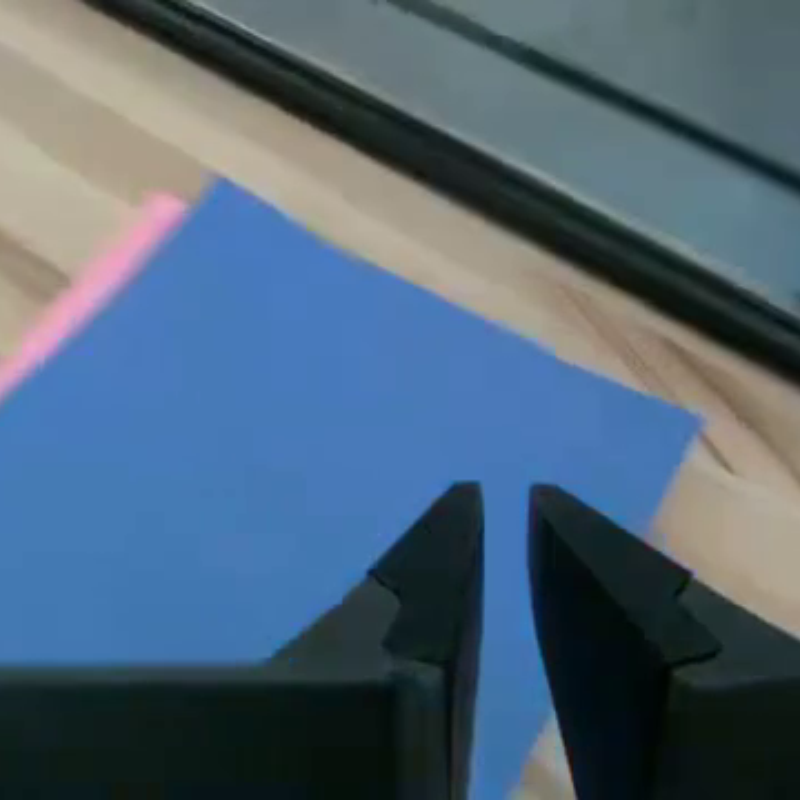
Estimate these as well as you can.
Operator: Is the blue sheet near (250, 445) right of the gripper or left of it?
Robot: Left
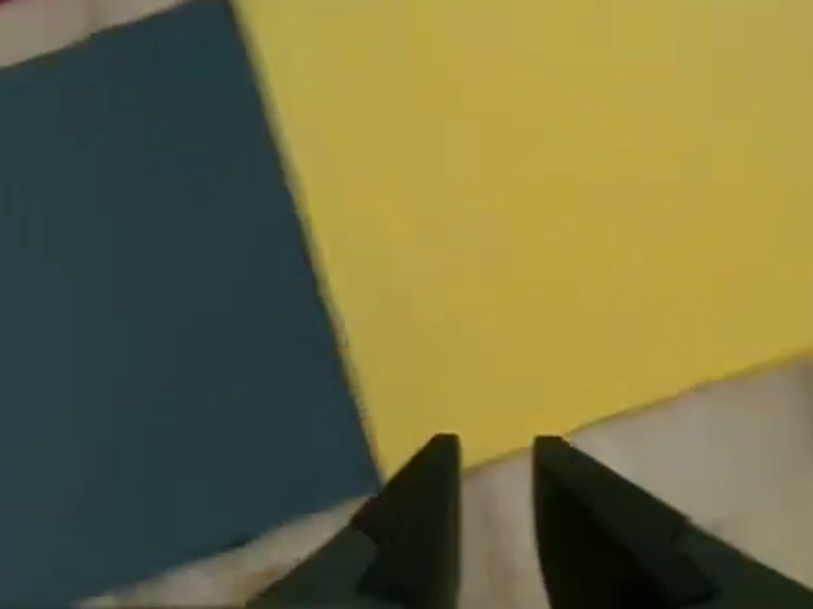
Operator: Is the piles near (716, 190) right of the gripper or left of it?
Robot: Right
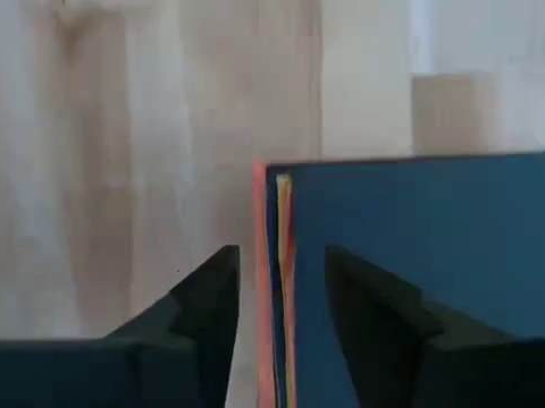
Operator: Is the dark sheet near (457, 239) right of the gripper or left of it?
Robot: Right
